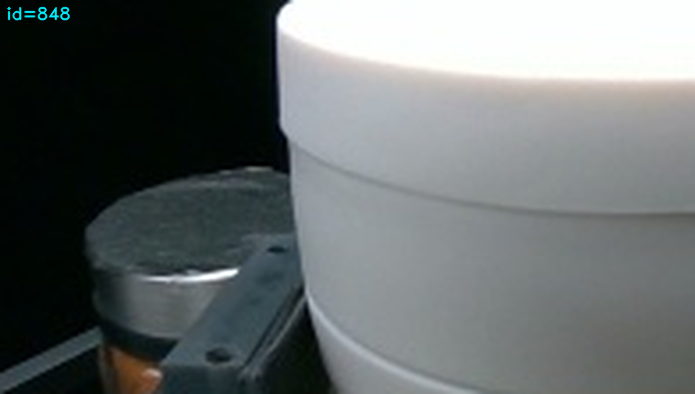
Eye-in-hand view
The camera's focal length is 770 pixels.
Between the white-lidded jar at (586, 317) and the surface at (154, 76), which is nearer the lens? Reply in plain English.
The white-lidded jar at (586, 317) is nearer the lens.

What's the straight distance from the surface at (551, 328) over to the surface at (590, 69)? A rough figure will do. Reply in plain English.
About 0.02 metres apart.

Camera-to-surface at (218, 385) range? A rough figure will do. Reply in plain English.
I'd estimate 0.07 metres.

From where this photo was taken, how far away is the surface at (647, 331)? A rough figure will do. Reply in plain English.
Close to 0.05 metres.

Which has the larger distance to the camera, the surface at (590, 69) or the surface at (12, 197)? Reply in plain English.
The more distant is the surface at (12, 197).

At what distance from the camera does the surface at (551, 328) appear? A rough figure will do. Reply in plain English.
Approximately 0.05 metres.

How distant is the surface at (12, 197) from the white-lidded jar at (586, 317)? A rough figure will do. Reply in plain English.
Just about 1.36 metres.

